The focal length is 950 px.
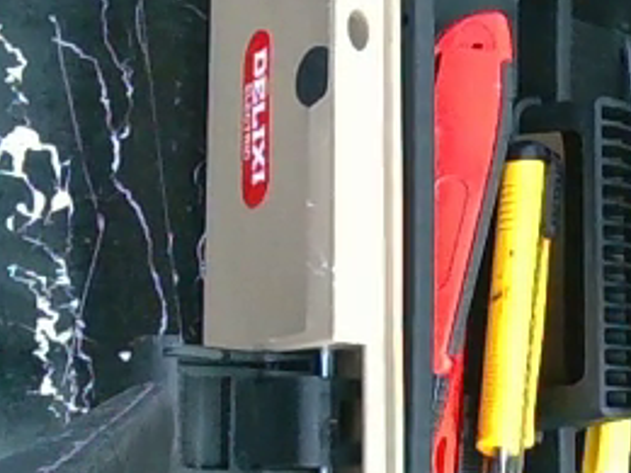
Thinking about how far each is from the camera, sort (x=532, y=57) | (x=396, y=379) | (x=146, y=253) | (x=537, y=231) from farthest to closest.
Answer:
(x=146, y=253)
(x=532, y=57)
(x=537, y=231)
(x=396, y=379)

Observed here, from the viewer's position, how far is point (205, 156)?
47.4cm

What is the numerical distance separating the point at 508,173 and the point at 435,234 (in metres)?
0.04

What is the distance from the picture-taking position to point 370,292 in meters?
0.30

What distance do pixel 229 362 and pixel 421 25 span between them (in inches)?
5.14

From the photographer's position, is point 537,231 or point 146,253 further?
point 146,253

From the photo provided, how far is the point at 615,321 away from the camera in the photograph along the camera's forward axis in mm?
353

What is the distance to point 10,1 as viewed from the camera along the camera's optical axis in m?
0.44

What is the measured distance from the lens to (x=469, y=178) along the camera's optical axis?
349 mm

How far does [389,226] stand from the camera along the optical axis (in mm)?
306

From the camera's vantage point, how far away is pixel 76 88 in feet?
1.47

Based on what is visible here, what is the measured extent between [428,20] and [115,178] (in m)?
0.18

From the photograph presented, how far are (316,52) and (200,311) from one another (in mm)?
159

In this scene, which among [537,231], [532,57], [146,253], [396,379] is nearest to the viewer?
[396,379]

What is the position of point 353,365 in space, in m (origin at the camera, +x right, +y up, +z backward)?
(0.012, -0.041, -0.300)

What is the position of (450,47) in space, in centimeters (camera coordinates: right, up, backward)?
(5.2, 7.3, -36.6)

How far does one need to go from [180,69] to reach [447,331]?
21.4 centimetres

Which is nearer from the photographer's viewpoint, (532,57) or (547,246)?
(547,246)

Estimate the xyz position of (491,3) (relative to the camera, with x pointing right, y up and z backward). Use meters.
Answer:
(0.076, 0.100, -0.407)

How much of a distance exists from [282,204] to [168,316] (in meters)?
0.10

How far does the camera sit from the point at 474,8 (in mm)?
401

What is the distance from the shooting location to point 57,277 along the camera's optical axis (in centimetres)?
42.6

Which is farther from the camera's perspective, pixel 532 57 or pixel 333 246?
pixel 532 57
